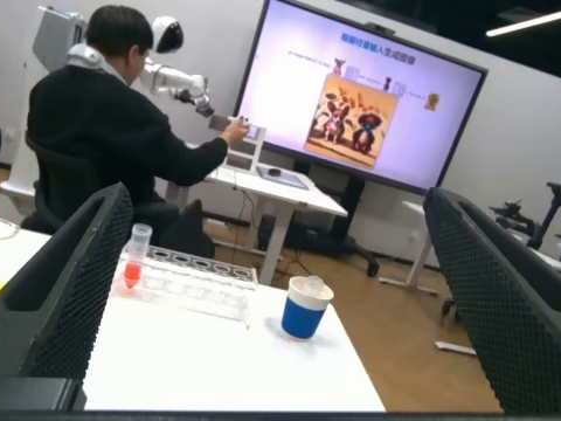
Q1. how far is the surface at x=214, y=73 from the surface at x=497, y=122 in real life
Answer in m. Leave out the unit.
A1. 2.6

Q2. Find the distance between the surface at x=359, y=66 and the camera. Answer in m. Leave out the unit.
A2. 3.1

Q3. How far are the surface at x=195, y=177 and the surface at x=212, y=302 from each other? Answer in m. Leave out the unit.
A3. 0.7

